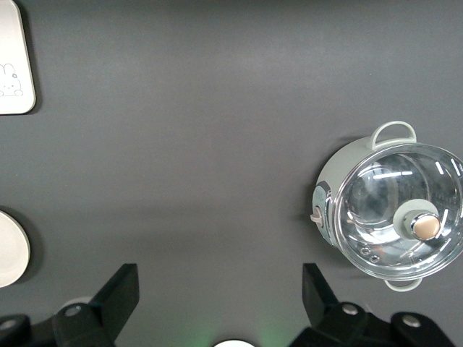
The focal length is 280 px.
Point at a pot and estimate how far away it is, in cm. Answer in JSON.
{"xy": [386, 202], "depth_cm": 54.7}
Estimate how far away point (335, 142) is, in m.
0.57
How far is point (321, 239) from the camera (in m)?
0.62
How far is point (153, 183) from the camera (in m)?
0.60
